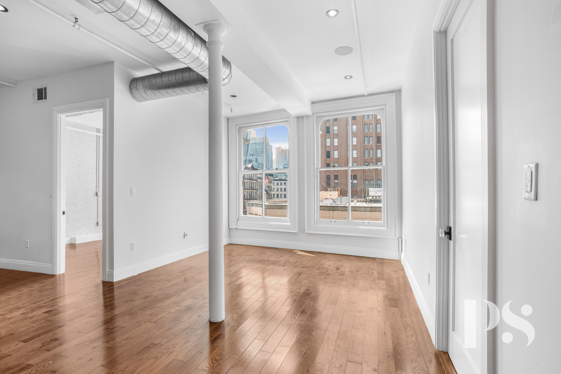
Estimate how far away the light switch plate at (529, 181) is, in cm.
98.0
